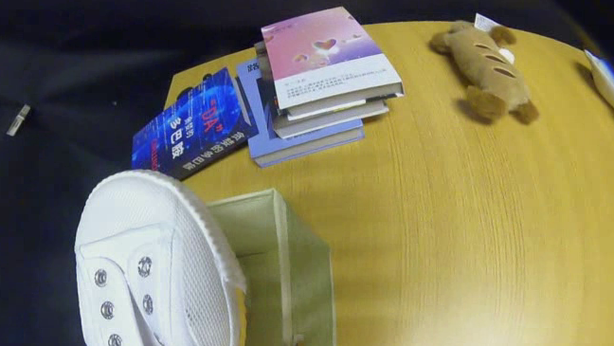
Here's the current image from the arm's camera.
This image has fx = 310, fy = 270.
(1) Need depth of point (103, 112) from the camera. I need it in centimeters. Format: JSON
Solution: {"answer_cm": 81.7}
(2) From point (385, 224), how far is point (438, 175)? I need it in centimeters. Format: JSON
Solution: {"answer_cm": 10.5}
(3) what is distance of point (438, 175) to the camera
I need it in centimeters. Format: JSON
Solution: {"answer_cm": 39.1}
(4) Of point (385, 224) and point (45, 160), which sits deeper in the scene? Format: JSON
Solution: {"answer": "point (45, 160)"}
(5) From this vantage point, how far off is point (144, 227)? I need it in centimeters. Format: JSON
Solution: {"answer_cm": 12.3}
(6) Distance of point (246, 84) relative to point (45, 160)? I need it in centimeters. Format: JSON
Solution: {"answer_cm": 64.5}
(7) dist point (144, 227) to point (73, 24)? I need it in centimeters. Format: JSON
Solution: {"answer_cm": 79.6}
